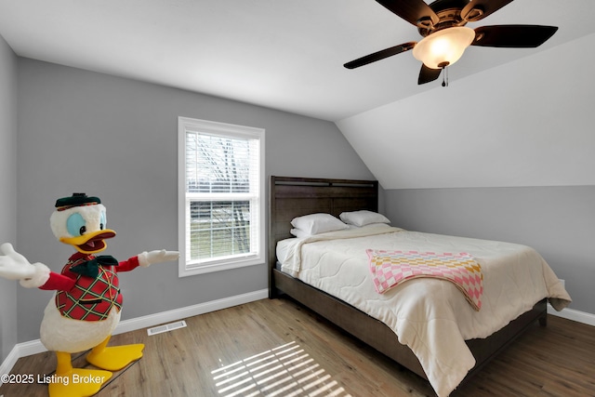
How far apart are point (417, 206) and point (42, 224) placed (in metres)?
4.29

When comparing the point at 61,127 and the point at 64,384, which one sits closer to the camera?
the point at 64,384

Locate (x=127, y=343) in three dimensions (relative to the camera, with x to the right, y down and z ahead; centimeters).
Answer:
(-142, 122, 222)

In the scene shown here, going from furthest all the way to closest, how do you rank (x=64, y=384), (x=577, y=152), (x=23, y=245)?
(x=577, y=152) → (x=23, y=245) → (x=64, y=384)

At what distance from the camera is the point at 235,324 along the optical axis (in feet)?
8.45

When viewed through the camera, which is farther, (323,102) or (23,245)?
(323,102)

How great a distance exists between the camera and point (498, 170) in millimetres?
2992

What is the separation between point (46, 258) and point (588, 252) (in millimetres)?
4831

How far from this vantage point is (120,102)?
7.88 feet

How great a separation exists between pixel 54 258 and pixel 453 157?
13.5 ft

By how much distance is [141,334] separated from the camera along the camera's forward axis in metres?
2.37

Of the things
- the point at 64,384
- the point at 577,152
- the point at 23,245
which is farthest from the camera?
the point at 577,152

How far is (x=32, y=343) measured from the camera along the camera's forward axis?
2070mm

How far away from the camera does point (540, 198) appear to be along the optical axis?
2.84m

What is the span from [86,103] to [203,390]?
244 cm

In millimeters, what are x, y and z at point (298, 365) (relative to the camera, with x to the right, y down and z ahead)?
(10, 1230, 1949)

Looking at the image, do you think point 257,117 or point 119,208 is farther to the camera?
point 257,117

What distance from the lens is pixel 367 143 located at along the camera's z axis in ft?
12.7

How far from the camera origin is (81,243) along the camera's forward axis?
5.46 feet

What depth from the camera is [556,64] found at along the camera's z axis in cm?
204

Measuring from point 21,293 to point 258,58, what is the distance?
2.61m

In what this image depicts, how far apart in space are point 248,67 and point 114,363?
2.49 m

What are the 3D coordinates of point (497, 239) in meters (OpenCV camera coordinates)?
(2.39, 0.49, 3.16)
